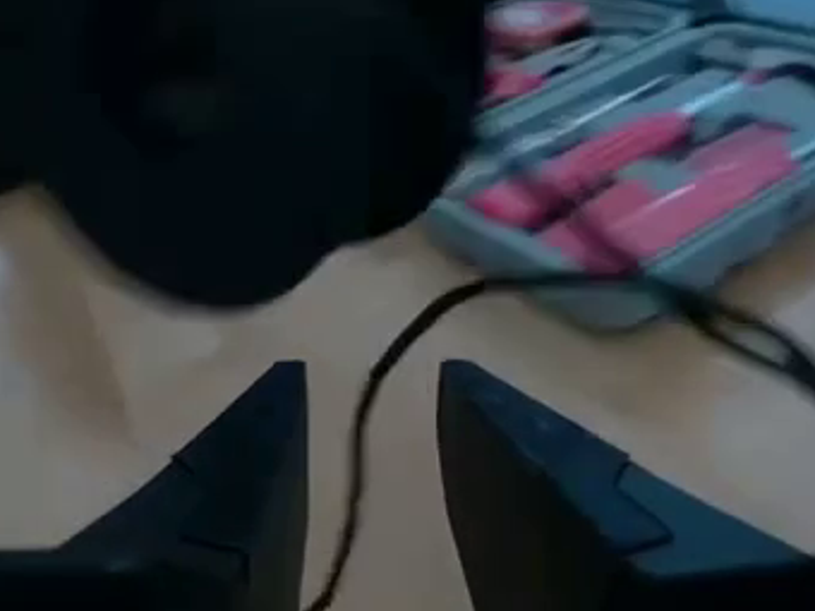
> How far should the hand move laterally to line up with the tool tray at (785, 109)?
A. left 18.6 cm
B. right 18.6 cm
B.
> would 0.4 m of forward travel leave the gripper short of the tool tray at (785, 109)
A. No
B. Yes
A.
